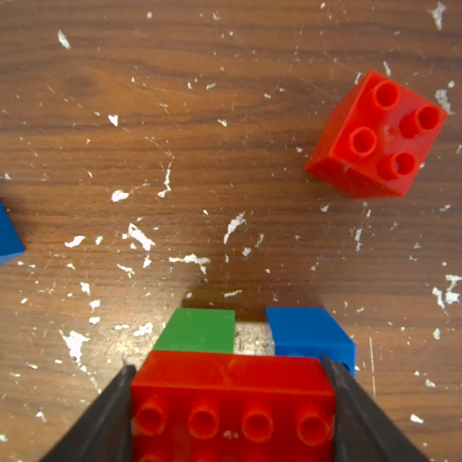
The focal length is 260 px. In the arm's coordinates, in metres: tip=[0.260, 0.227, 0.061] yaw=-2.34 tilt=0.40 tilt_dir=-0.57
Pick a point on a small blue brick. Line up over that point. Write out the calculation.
Small blue brick: at (307, 331)
Where the gripper would land: (224, 381)
Gap right in the picture ≈ 0.034 m
Gap up in the picture ≈ 0.011 m
Picture right, in the arm's axes = (cos(yaw), sin(yaw)) = (cos(-2.34), sin(-2.34)) = (-0.696, -0.718)
Picture up, in the arm's axes = (-sin(yaw), cos(yaw)) = (0.718, -0.696)
Move = gap right × picture right + gap up × picture up = 0.034 × (-0.696, -0.718) + 0.011 × (0.718, -0.696) = (-0.016, -0.032) m
Target = tip + move = (0.260, 0.227) + (-0.016, -0.032) = (0.244, 0.195) m
Distance to move = √((-0.016)² + (-0.032)²) = 0.036 m
Lined up already (within 0.02 m)? 0.036 ≥ 0.02, so no
